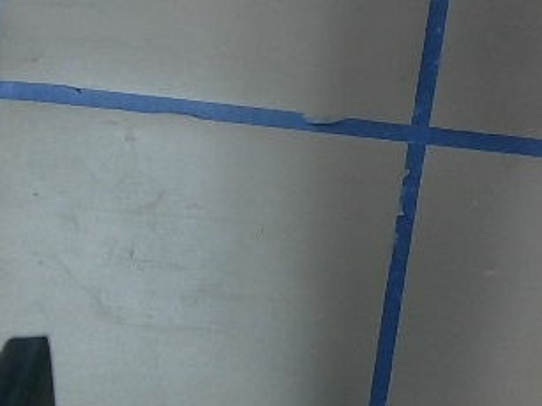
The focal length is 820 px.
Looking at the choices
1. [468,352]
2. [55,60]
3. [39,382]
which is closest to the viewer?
[39,382]

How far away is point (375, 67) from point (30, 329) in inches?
9.59

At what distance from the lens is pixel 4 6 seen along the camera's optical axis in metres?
0.434

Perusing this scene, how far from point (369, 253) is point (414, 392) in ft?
0.280

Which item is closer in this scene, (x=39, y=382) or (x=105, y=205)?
(x=39, y=382)

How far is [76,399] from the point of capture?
476 millimetres

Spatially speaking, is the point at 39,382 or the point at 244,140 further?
the point at 244,140

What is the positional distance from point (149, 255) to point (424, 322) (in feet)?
0.523

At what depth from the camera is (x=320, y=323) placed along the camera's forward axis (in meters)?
0.469

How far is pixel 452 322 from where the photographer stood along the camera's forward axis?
1.540 ft

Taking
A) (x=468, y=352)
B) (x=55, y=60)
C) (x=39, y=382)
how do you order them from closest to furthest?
(x=39, y=382)
(x=55, y=60)
(x=468, y=352)

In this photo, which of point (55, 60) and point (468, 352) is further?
point (468, 352)

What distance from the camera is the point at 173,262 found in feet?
1.513

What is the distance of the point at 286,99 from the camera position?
44.6 cm

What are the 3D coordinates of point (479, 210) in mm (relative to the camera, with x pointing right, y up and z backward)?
(114, -4, -458)

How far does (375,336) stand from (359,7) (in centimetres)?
18.3

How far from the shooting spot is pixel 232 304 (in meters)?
0.466

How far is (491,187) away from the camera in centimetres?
45.6

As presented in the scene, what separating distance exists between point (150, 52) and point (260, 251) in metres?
0.126

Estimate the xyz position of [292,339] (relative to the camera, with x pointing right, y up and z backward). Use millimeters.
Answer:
(12, -77, -470)

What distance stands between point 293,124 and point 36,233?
157 millimetres

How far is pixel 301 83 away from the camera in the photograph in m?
0.444

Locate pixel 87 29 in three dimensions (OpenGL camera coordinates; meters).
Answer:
(-0.100, 0.095, -0.437)
